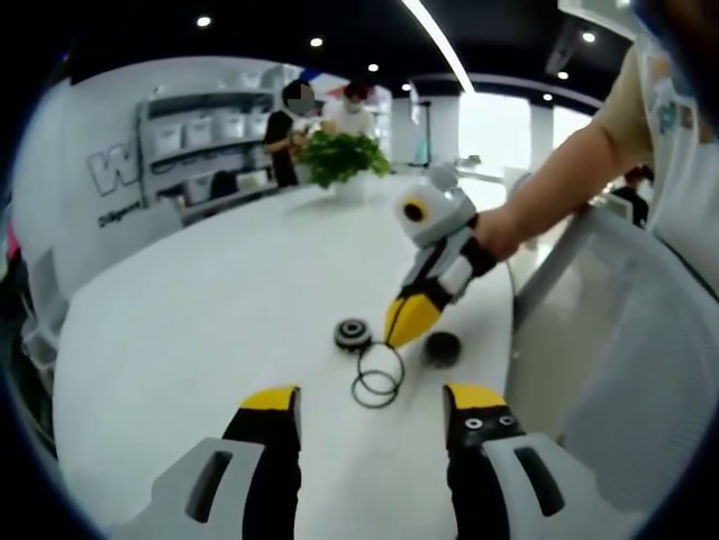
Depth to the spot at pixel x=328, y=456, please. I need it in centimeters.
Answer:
15.3
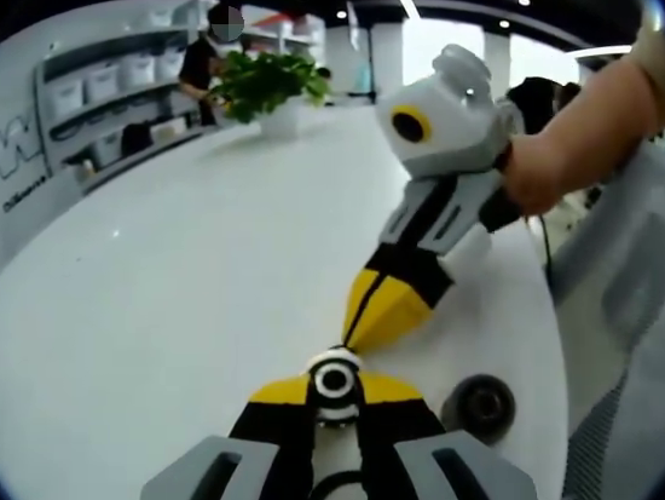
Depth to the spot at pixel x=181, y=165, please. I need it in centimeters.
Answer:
61.9
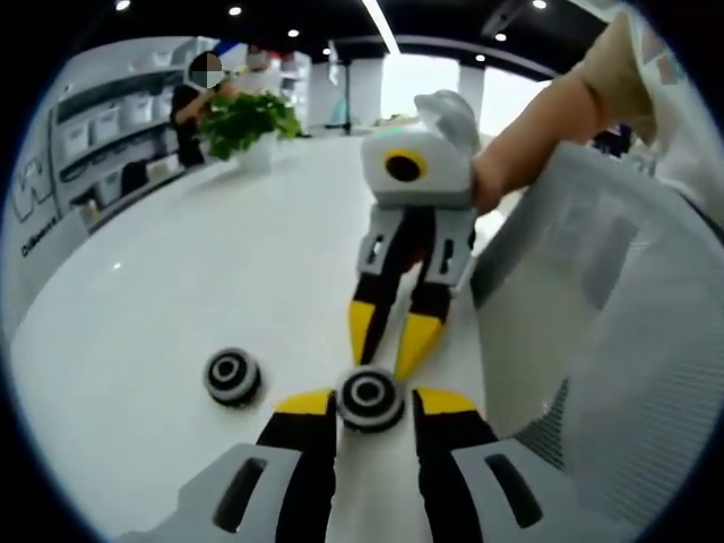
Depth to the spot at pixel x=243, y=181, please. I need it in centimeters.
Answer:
59.4
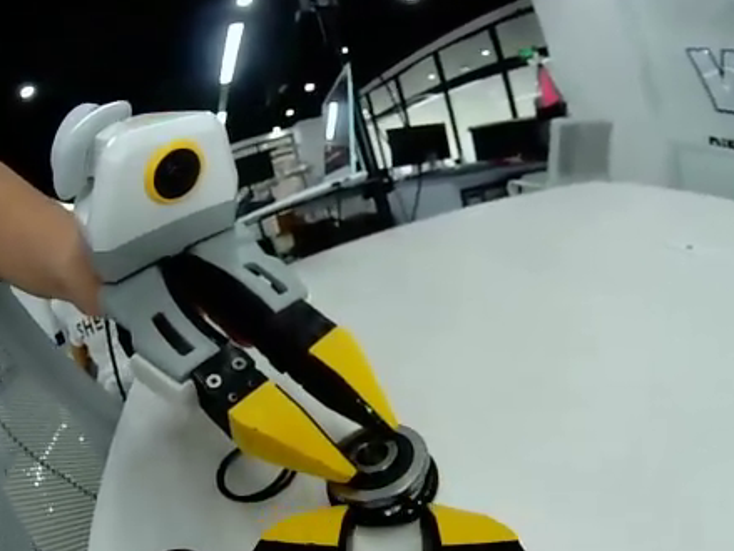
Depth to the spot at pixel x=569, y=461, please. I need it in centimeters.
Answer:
11.2
